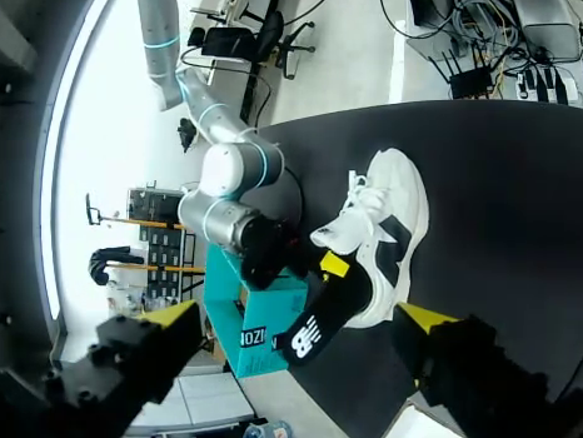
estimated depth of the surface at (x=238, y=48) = 203.9 centimetres.
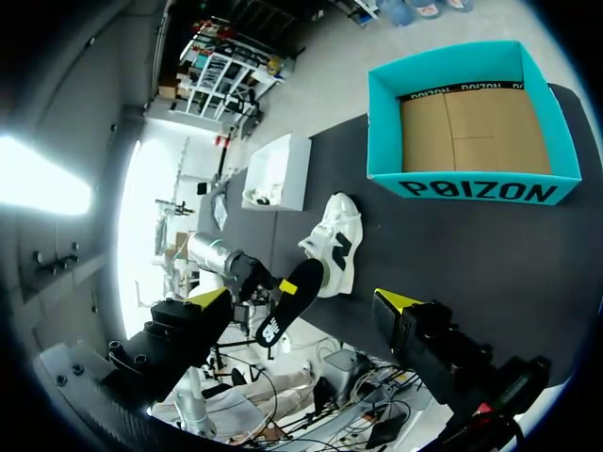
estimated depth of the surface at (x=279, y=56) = 260.0 centimetres.
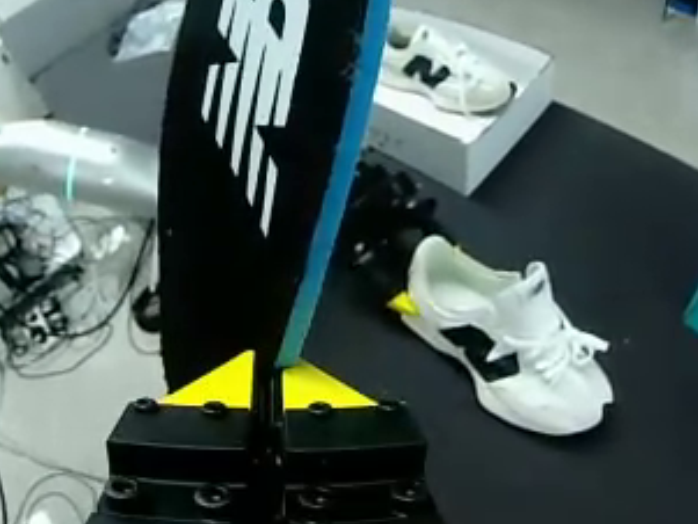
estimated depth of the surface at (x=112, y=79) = 117.2 centimetres.
